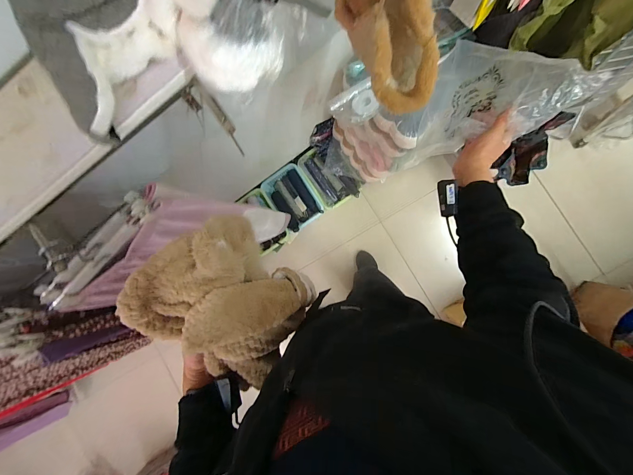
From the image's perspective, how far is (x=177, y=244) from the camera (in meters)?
0.435

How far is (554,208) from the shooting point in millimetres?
1461

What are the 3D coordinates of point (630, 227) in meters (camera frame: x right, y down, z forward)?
(1.565, -0.047, 1.353)

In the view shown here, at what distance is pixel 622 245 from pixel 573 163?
1.547 feet

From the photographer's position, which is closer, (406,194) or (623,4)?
(623,4)

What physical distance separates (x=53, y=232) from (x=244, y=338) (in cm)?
67.4

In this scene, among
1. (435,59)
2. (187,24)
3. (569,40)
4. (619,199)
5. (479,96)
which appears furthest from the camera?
(619,199)

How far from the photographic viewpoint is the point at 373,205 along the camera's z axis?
1534mm

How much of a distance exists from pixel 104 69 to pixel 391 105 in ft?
1.725

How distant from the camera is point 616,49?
0.795 meters

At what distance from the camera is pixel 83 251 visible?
1.769 ft

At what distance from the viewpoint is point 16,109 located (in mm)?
454

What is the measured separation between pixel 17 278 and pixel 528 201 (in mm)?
2286

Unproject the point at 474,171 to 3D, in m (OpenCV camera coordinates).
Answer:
(0.303, -0.127, 0.521)

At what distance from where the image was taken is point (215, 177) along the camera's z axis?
1247 millimetres

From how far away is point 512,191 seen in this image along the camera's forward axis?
5.278ft

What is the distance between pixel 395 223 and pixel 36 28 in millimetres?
1449

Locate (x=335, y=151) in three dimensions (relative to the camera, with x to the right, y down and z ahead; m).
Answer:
(0.102, -0.456, 1.446)

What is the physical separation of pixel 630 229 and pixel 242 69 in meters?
1.946

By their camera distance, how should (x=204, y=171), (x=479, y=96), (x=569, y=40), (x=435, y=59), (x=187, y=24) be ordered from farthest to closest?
(x=204, y=171), (x=569, y=40), (x=479, y=96), (x=435, y=59), (x=187, y=24)

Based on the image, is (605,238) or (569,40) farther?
(605,238)

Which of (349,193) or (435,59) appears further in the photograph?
(349,193)

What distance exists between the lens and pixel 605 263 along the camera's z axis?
1.375m
